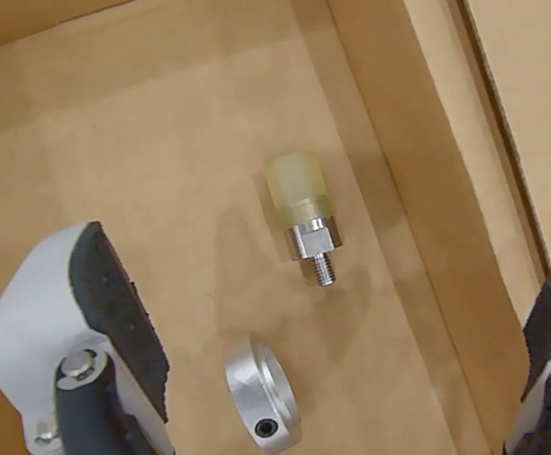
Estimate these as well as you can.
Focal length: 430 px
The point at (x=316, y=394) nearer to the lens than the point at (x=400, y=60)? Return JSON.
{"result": false}

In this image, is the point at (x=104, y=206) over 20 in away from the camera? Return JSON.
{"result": false}

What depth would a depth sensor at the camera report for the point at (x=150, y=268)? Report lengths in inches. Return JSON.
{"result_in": 8}

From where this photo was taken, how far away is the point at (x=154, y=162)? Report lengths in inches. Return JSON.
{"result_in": 8}

